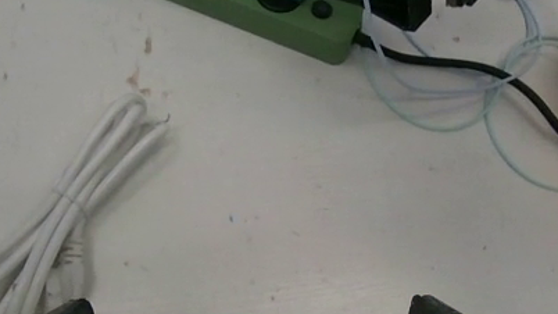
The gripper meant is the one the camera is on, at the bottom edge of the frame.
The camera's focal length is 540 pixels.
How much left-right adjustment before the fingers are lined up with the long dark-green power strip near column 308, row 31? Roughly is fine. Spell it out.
Right thirty millimetres
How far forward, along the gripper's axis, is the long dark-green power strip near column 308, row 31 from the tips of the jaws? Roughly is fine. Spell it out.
Two hundred ninety-six millimetres
